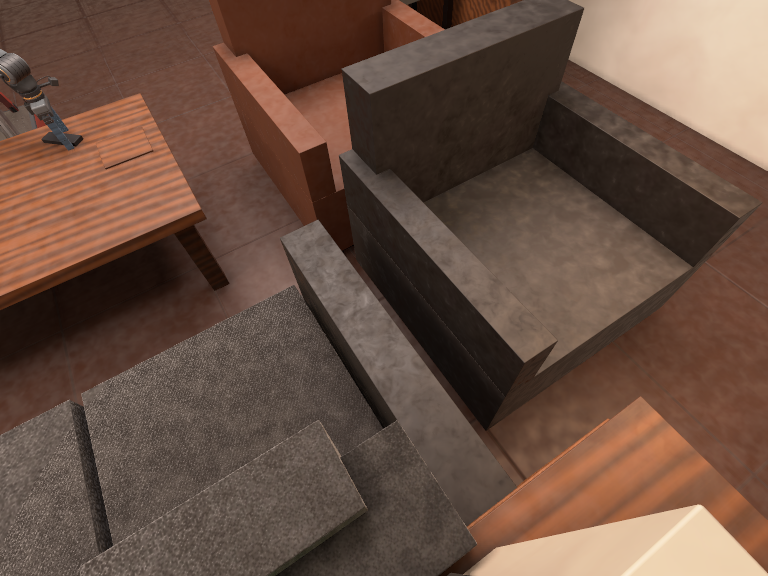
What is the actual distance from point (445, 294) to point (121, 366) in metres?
1.31

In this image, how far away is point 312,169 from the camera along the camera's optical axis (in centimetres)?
141.2

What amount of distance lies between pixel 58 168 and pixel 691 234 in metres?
2.17

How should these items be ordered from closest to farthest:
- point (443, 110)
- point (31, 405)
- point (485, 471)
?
1. point (485, 471)
2. point (443, 110)
3. point (31, 405)

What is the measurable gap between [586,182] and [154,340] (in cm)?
175.0

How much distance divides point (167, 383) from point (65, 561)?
1.403ft

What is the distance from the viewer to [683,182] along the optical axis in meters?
1.19

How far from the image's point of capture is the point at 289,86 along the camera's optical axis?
6.245 ft

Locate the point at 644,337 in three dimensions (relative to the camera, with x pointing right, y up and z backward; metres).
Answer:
(0.983, -0.187, -1.573)

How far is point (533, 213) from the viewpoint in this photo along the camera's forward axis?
143.9 cm

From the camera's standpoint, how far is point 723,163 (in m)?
2.07

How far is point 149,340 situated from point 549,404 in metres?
1.54

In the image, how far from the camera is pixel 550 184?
4.965 ft

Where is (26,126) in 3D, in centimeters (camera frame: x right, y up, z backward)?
(-189.4, 85.6, -220.9)

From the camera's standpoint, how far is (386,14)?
1.87 metres

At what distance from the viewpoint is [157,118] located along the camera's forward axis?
2.52 metres

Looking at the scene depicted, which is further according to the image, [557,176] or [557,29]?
[557,176]

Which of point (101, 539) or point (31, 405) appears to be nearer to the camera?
point (101, 539)

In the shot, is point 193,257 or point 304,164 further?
point 193,257

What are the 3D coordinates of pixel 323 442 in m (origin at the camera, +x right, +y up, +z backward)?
(-0.089, -0.226, -0.611)

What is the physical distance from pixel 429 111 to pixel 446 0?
161.8 cm

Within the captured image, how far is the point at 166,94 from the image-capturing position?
266.3cm

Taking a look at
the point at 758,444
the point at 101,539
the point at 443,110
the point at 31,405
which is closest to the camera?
the point at 101,539
